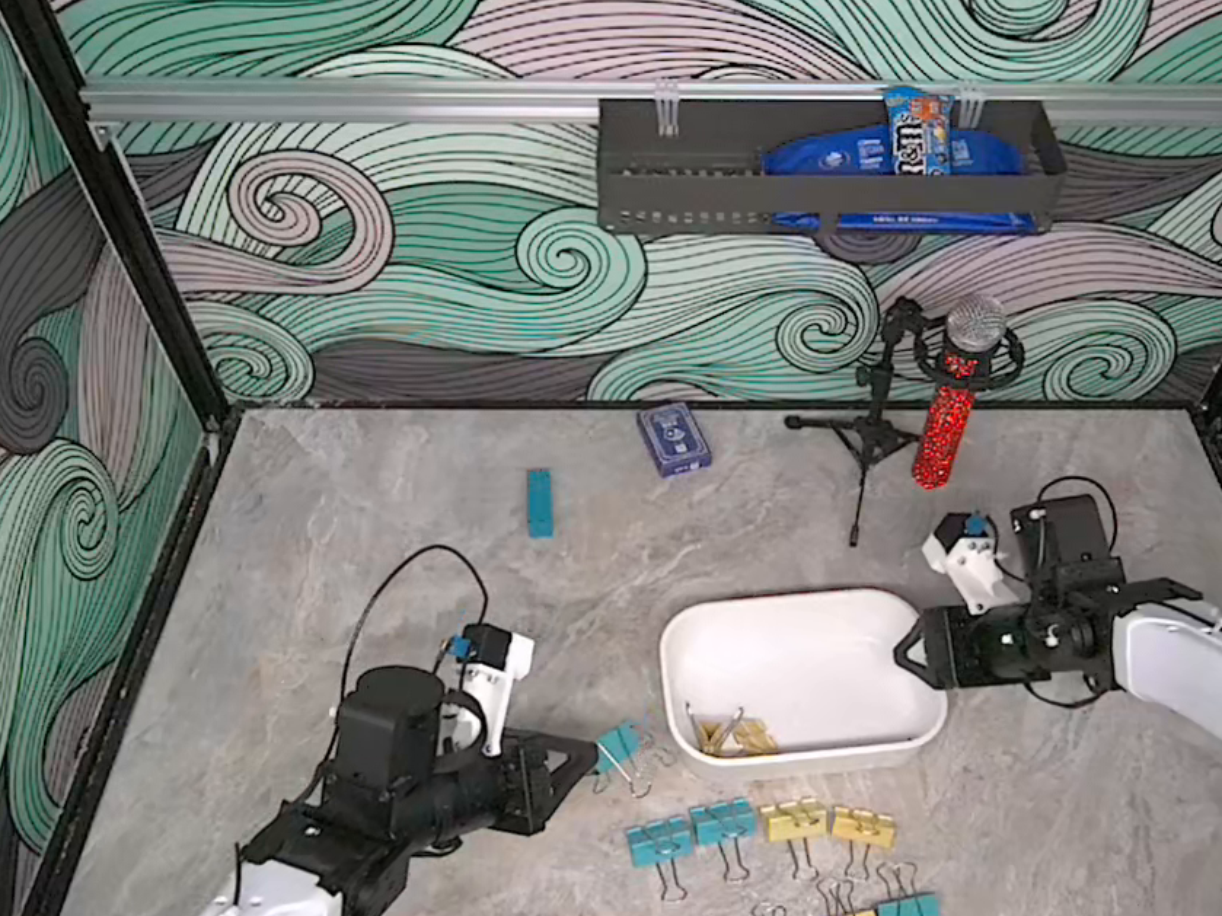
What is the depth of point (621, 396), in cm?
127.1
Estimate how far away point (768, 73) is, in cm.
97.3
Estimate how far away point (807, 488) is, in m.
1.160
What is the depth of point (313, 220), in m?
1.093
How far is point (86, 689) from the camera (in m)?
1.023
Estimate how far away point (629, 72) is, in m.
0.983
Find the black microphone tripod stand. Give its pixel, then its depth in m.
(902, 342), 1.025 m
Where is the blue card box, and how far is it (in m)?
(677, 443), 1.180 m
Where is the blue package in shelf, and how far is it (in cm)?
(867, 149), 93.8 cm
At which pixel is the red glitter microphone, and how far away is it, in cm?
(979, 322), 92.2 cm
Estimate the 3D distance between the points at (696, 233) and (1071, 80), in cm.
37.8
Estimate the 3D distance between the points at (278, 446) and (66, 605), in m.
0.290
